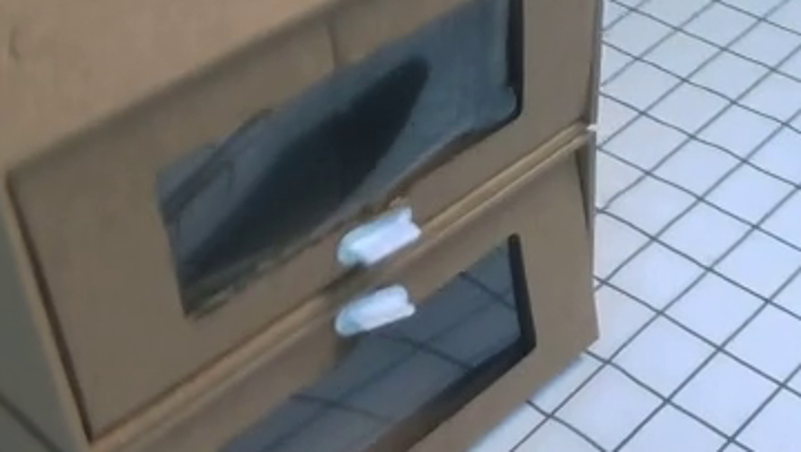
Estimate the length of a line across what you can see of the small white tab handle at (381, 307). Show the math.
True span ~ 3.3 cm
Opposite edges: (333, 325), (409, 298)
Span in pixels = sqrt((409 - 333)**2 + (325 - 298)**2) = 81 px
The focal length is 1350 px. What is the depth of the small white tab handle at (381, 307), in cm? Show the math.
Depth = focal length * true span / span in pixels = 1350 * 3.3 / 81 = 55.0 cm
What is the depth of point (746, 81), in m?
0.884
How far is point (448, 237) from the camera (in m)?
0.556
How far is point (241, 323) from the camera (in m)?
0.474
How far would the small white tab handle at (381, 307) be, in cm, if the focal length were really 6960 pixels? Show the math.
Depth = focal length * true span / span in pixels = 6960 * 3.3 / 81 = 283.6 cm
